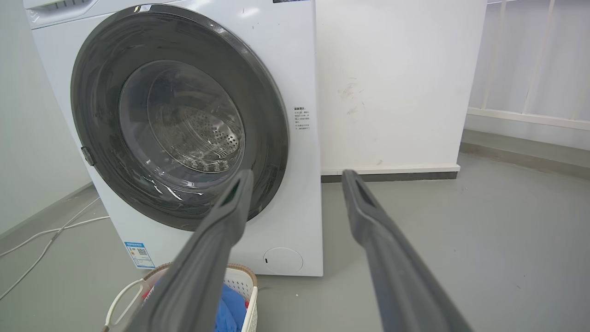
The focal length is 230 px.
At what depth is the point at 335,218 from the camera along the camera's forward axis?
940 millimetres

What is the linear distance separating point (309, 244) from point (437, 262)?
1.416 ft

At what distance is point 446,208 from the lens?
0.925 m

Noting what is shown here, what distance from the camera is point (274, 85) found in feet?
1.375

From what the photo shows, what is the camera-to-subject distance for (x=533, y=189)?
3.195 feet

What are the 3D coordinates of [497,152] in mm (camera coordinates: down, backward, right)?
(-54, -1241, 1147)

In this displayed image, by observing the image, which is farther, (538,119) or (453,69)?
(538,119)

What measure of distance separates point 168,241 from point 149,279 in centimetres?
12.0

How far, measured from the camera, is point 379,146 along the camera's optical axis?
3.566ft

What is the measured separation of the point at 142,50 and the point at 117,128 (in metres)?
0.207

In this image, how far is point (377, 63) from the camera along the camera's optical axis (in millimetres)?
941

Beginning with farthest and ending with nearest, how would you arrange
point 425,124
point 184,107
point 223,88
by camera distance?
point 425,124, point 184,107, point 223,88

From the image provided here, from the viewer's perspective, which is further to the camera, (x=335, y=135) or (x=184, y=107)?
(x=335, y=135)

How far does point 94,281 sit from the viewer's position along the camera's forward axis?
2.429 feet

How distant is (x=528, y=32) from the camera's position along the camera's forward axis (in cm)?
110.2

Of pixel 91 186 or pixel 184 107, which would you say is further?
pixel 91 186

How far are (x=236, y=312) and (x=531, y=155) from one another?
156.1 centimetres

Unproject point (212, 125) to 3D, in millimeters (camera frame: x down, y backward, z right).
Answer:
(-86, -530, -188)

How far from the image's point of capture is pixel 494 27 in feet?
3.756

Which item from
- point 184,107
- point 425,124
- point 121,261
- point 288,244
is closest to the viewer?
point 184,107

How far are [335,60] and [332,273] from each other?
2.679 ft

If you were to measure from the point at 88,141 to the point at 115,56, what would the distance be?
0.701ft

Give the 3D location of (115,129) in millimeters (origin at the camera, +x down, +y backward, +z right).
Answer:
(-76, -522, -415)
